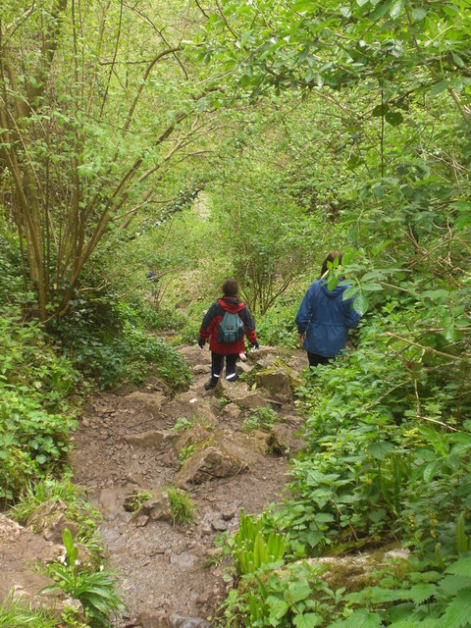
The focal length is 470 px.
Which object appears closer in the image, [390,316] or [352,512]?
[352,512]

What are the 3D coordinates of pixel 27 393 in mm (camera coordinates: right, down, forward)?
(-2251, 868, 5133)

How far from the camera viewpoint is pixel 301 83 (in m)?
2.76

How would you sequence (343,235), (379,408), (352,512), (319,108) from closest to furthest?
(352,512), (379,408), (319,108), (343,235)

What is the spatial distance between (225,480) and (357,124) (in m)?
3.69

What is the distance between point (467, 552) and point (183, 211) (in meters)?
10.2

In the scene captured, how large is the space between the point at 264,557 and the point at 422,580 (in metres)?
1.11

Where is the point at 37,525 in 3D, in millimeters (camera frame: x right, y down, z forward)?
(-1508, 1613, 3609)

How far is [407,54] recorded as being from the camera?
257cm

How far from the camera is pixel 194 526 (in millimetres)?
4332

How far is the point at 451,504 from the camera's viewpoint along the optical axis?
2623mm

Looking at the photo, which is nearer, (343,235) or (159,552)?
(159,552)

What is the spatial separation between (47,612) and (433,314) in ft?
8.84

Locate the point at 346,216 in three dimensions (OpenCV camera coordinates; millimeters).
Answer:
(568, -498, 2412)

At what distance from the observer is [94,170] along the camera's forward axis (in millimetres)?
4406

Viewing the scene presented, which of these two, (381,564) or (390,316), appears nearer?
(381,564)

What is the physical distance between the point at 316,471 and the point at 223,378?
550 cm

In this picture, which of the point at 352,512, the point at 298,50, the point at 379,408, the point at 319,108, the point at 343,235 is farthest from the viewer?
the point at 343,235

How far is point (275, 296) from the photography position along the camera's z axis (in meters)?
13.3

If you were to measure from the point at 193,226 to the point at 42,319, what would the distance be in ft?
28.0

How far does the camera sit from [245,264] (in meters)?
12.9

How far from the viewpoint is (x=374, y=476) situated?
3.15 metres

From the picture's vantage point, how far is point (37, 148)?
560 centimetres
